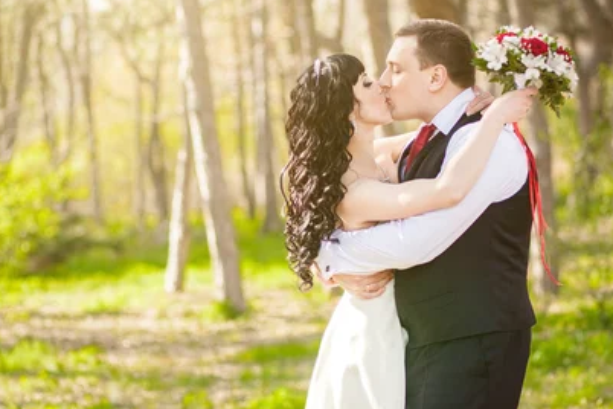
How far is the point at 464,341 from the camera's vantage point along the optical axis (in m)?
3.87

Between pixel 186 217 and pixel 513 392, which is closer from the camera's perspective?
pixel 513 392

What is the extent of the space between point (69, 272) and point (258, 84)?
6.73 meters

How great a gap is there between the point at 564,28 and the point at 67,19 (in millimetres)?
17078

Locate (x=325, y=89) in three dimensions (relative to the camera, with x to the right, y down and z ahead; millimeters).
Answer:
(79, -478, 4084)

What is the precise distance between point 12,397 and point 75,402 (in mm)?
645

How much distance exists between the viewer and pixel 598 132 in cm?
1079

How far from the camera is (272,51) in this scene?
2803 cm

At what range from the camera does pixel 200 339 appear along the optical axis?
519 inches

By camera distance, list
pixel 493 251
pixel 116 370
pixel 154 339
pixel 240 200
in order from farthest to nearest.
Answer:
pixel 240 200
pixel 154 339
pixel 116 370
pixel 493 251

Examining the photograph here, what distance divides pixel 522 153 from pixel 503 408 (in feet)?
3.37

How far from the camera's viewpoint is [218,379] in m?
10.7

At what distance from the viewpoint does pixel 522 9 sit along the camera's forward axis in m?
12.8

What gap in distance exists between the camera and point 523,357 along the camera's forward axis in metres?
4.01

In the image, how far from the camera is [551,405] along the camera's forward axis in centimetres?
836

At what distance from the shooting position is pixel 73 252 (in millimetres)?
24076

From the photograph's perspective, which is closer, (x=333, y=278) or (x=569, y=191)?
(x=333, y=278)

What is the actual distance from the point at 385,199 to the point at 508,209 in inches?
19.2

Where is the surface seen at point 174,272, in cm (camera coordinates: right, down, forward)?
(-238, 122, 1759)

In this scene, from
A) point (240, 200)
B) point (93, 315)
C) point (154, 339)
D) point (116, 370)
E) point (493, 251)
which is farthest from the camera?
point (240, 200)

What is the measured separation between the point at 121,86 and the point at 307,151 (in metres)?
47.4

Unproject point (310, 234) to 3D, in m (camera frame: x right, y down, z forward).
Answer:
(0.02, 0.13, 4.13)

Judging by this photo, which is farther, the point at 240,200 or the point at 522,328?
the point at 240,200
